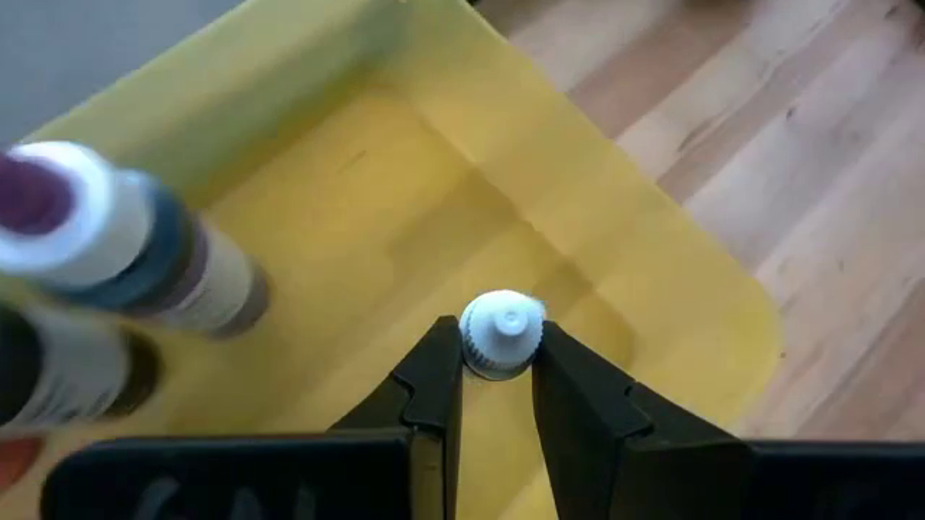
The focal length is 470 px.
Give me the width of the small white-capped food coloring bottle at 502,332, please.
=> The small white-capped food coloring bottle at 502,332: about 1.6 centimetres.
